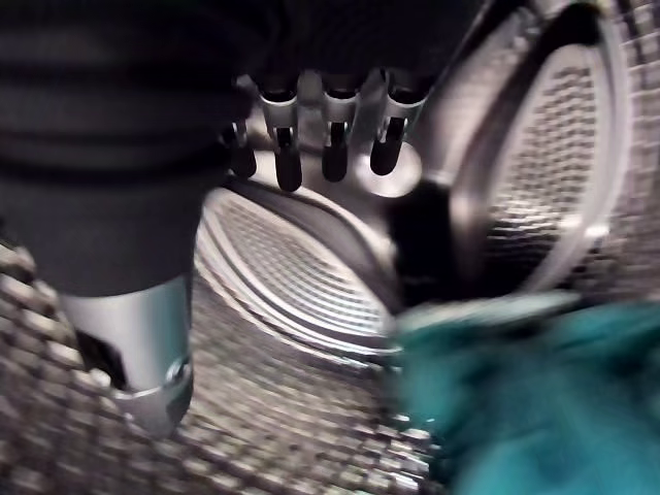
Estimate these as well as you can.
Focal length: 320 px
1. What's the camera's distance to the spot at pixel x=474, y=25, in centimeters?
19.0 cm
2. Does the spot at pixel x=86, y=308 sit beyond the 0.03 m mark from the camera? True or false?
true
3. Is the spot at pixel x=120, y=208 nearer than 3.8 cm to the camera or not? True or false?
false
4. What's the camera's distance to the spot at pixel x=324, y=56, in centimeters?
7.1 cm
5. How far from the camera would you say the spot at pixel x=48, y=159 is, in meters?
0.048 m
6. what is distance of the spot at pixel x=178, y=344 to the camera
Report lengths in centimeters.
8.5 cm
